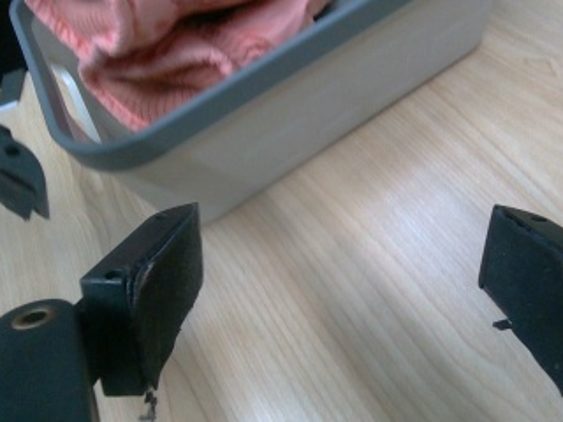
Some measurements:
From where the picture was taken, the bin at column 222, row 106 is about 6.5 in away.
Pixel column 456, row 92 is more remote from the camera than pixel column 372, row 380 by 2.5 in.
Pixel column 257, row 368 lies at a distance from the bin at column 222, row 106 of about 4.9 in.
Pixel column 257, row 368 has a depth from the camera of 7.4 in.
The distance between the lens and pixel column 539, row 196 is 7.5 in.
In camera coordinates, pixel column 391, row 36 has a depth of 7.5 in.
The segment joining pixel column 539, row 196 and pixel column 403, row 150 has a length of 3.0 in.
